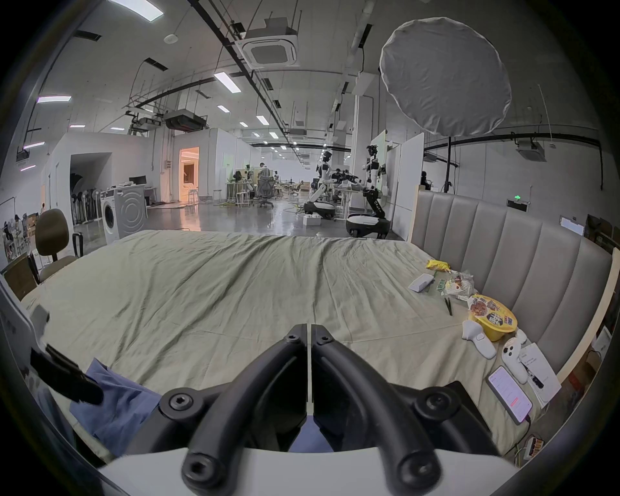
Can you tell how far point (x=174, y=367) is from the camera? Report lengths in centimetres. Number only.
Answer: 22.8
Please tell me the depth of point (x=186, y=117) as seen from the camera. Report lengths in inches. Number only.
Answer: 172.3
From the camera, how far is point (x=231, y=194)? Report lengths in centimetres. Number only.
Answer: 631.0
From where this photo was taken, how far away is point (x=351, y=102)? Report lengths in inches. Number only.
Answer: 207.3
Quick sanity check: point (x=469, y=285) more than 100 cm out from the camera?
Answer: No.
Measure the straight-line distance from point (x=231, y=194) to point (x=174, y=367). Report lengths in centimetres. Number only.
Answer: 703.1
